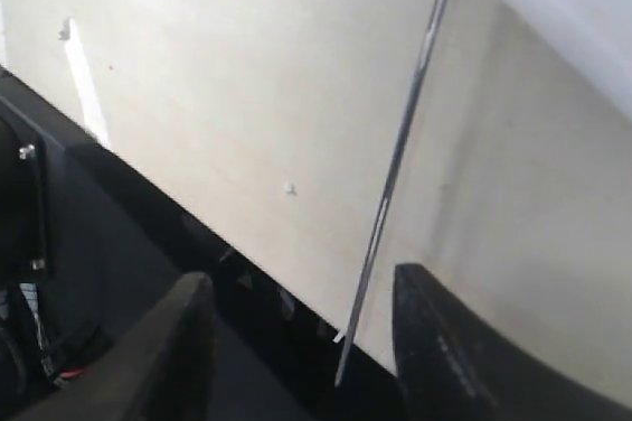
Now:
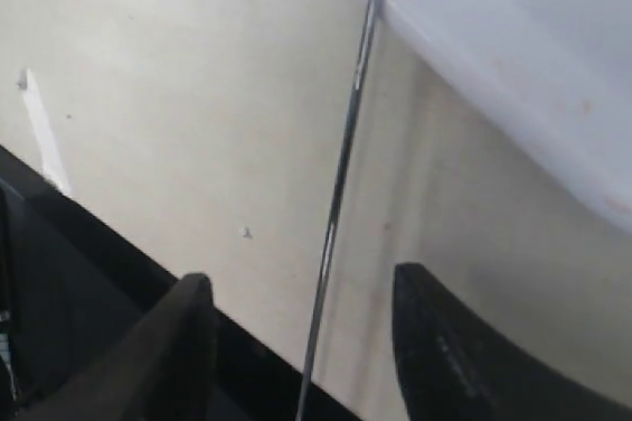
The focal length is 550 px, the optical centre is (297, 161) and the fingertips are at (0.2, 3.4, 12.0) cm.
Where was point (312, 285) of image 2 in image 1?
[361, 246]
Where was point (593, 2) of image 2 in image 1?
out of view
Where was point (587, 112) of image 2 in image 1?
out of view
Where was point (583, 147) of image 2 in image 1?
out of view
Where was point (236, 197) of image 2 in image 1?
[283, 153]
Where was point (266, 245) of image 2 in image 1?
[312, 203]
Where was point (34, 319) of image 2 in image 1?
[68, 268]
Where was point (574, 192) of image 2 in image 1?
out of view
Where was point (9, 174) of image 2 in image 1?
[49, 124]
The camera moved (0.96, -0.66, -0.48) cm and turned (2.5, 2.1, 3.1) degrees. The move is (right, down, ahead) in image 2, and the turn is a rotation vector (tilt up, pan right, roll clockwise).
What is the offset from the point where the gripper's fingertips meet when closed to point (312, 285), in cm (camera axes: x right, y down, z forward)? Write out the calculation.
Match in image 1: (361, 246)
Lens distortion: small
Corrected for the turn = (361, 246) rotated by (-2.5, -2.1, -3.1) degrees = (346, 267)
Shift in x = 346 - 312 = 34 px
Pixels from centre = 346 - 297 = 49 px
Depth = (focal length * move right - pixels from centre * move ahead) / shift = (550 * 0.96 - 49 * (-0.48)) / 34 = (528 - (-23.52)) / 34 = 551.52 / 34 = 16.2 cm
Right of the camera = (x - centre x) * depth / focal length = (312 - 297) * 16.2 / 550 = 0.4 cm
Down from the camera = (y - centre y) * depth / focal length = (285 - 161) * 16.2 / 550 = 3.7 cm
Offset = (right, down, depth) - fingertips = (0.4, 3.7, 16.2) - (0.2, 3.4, 12.0) = (0.2, 0.3, 4.2) cm
Between the fingers? no
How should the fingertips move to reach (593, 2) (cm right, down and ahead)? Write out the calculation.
Match in image 1: out of view, so can't triangulate
Estimated depth ≈ 10.0 cm
Right of the camera = (x - centre x) * depth / focal length = (593 - 297) * 10.0 / 550 = 5.4 cm
Down from the camera = (y - centre y) * depth / focal length = (2 - 161) * 10.0 / 550 = -2.9 cm
Offset = (right, down, depth) - fingertips = (5.4, -2.9, 10.0) - (0.2, 3.4, 12.0) = (5.2, -6.3, -2.0) cm
Between the fingers? no
